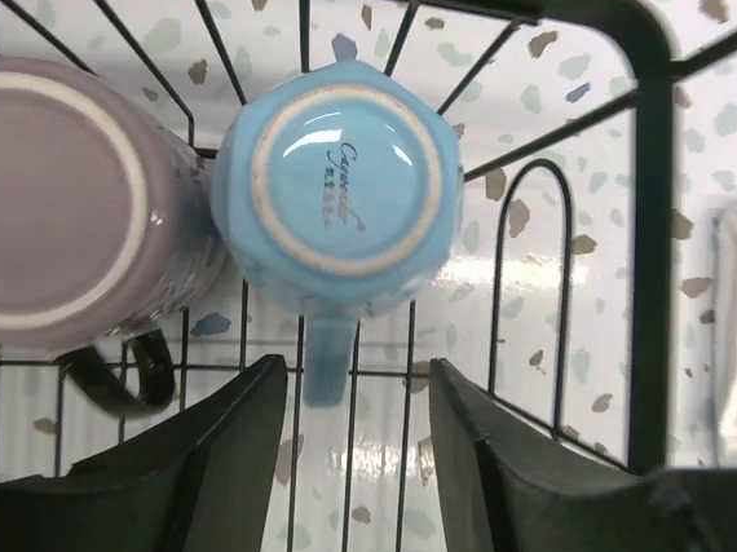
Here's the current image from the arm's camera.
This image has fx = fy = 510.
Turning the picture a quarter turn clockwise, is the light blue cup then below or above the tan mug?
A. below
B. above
A
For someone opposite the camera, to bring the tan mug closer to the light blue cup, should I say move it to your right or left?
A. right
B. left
B
